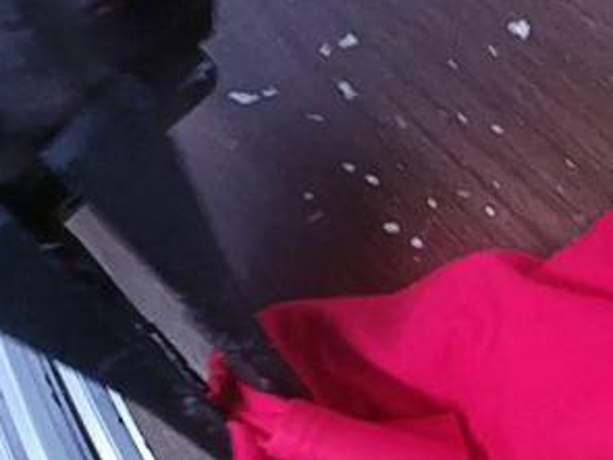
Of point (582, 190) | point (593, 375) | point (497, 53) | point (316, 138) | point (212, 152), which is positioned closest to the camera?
point (593, 375)

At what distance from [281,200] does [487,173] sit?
59 millimetres

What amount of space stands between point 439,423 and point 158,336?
0.180 feet

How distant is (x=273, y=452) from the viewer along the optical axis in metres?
0.123

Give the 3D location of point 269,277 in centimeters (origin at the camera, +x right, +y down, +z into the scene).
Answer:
(-1.0, 1.3, 18.8)

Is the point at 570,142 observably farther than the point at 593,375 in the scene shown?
Yes

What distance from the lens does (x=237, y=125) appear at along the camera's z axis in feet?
0.691

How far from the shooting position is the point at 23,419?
233mm

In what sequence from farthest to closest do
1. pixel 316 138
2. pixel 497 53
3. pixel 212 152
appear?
pixel 212 152 → pixel 316 138 → pixel 497 53

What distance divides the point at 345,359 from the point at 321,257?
4.3 centimetres

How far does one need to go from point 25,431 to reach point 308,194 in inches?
5.34

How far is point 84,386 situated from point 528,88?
0.165 m

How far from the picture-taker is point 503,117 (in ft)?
0.533

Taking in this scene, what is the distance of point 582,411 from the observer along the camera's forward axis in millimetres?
109

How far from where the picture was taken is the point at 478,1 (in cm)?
17.6

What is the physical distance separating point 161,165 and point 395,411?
0.219 feet

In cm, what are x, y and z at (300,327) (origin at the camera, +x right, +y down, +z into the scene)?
(-0.1, 2.0, 14.7)

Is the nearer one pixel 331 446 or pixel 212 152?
pixel 331 446

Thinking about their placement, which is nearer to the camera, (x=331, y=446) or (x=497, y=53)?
(x=331, y=446)

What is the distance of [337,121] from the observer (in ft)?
0.623

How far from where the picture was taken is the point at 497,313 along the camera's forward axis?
12.7 cm

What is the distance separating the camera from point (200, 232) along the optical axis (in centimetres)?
11.9

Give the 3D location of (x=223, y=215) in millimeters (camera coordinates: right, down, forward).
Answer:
(-24, -4, 204)
